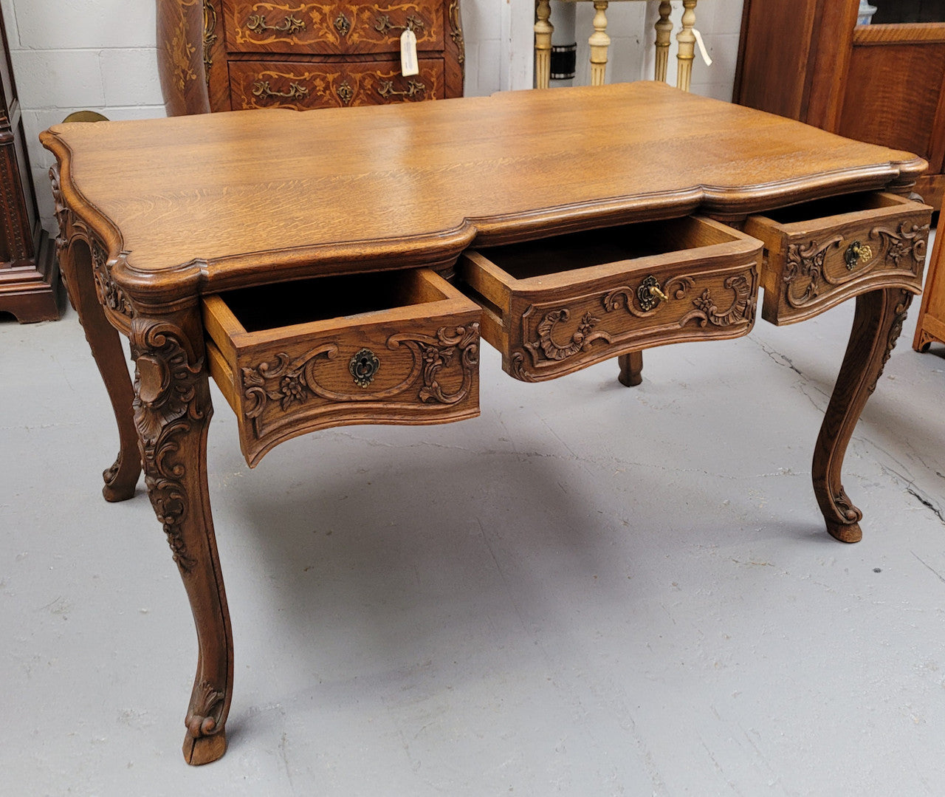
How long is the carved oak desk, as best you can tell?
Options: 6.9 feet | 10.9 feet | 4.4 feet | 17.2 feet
4.4 feet
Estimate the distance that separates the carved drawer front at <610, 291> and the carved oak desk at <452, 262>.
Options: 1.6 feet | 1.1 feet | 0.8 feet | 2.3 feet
0.8 feet
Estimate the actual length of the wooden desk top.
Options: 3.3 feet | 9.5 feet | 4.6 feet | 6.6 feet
4.6 feet
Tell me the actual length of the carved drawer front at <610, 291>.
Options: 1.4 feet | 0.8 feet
1.4 feet
